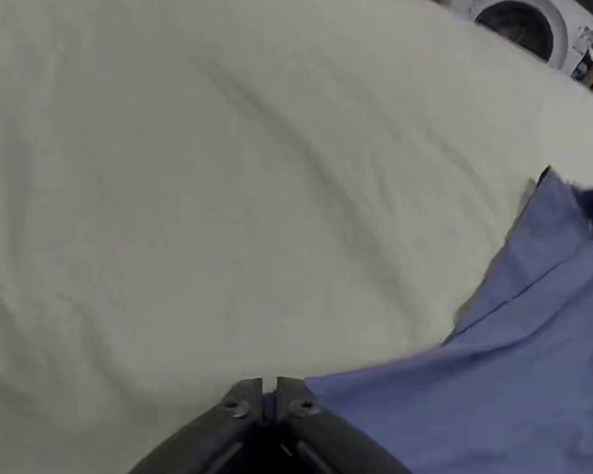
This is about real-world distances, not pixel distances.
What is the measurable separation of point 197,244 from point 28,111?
17.2cm

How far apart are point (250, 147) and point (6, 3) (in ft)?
1.23

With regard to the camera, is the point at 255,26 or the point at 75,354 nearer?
the point at 75,354

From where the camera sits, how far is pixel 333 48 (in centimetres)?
38.7

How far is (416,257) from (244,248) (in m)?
0.12

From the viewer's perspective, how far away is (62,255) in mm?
172

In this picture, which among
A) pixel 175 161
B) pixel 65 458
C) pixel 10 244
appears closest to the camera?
pixel 65 458

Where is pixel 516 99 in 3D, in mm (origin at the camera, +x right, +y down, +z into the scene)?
(356, -213, 502)

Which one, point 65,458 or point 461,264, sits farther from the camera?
point 461,264

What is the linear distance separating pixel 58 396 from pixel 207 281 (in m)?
0.10

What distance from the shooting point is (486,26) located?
112.9 cm

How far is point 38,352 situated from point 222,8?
0.40m

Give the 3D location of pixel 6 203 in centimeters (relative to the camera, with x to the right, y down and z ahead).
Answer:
(-17.2, -1.8, 17.5)

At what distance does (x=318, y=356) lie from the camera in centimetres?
18.7

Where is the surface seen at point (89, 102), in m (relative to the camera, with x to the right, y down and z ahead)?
(-0.153, -0.100, 0.235)

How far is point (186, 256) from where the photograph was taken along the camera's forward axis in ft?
0.64

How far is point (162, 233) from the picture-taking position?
0.20 m

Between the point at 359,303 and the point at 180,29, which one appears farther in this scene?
the point at 180,29

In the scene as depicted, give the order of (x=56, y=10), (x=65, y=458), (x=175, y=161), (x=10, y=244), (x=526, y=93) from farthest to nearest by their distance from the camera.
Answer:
(x=526, y=93)
(x=56, y=10)
(x=175, y=161)
(x=10, y=244)
(x=65, y=458)

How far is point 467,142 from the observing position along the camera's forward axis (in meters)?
0.35

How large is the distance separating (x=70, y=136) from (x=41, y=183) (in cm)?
4.3

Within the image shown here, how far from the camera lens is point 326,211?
240mm

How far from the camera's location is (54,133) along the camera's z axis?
0.21 metres
